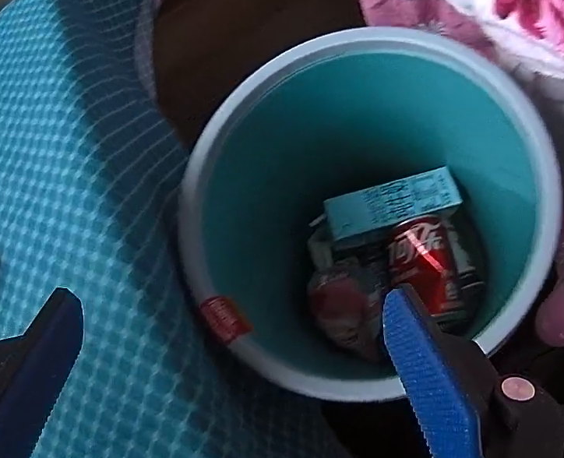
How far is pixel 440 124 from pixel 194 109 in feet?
2.286

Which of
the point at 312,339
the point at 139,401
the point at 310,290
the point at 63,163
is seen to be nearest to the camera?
the point at 139,401

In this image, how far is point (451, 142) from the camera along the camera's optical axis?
367 mm

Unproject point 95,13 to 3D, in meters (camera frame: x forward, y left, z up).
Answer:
(0.398, 0.176, 0.203)

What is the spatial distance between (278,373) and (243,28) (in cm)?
87.1

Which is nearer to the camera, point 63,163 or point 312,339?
point 63,163

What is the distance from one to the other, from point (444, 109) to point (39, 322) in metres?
0.312

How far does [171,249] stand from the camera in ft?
0.960

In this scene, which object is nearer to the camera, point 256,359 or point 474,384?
point 474,384

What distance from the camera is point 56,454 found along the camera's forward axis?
0.234m

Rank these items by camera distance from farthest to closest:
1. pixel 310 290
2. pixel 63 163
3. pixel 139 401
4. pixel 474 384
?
1. pixel 310 290
2. pixel 63 163
3. pixel 139 401
4. pixel 474 384

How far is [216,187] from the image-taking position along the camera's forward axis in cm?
32.2

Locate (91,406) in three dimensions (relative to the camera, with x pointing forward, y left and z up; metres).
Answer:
(0.235, 0.101, -0.100)

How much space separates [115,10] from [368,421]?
1.471 ft

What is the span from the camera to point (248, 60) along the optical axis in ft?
3.082

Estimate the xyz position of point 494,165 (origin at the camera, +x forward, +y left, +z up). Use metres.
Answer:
(0.332, -0.159, 0.043)

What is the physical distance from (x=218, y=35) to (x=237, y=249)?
0.772 m

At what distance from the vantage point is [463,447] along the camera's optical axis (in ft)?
0.238

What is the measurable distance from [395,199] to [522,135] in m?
0.163

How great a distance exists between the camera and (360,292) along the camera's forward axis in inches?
14.97

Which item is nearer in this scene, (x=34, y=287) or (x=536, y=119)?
(x=536, y=119)

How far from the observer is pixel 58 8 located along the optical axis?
1.158ft

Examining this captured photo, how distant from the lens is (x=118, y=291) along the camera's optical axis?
9.70 inches
